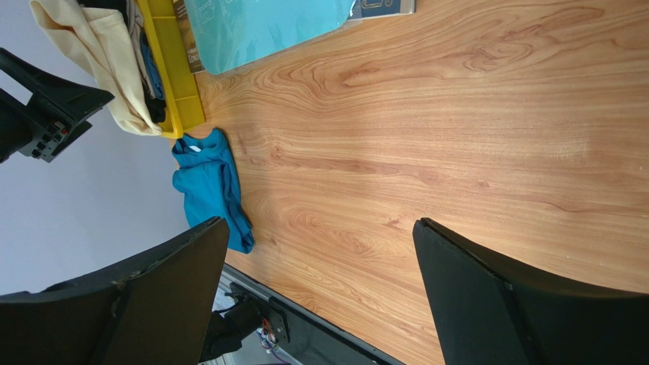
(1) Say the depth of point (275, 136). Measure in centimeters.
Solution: 45.5
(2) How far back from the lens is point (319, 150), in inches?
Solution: 15.8
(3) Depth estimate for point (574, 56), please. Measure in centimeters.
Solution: 20.4
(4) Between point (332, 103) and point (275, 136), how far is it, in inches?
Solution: 4.9
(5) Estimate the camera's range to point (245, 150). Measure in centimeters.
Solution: 52.7
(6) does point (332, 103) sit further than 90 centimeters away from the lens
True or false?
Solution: False.
